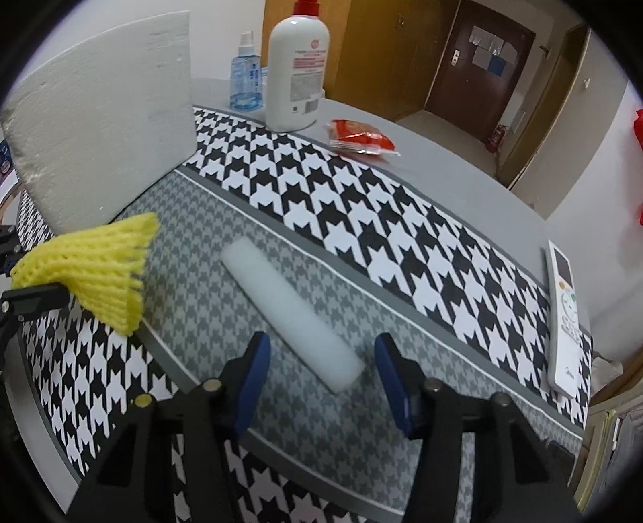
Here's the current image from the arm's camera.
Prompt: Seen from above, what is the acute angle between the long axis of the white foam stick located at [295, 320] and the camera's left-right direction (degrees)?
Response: 47

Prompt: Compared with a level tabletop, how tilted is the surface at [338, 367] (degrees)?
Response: 11

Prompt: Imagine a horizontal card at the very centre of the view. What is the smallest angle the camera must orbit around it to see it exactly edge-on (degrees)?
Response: 54

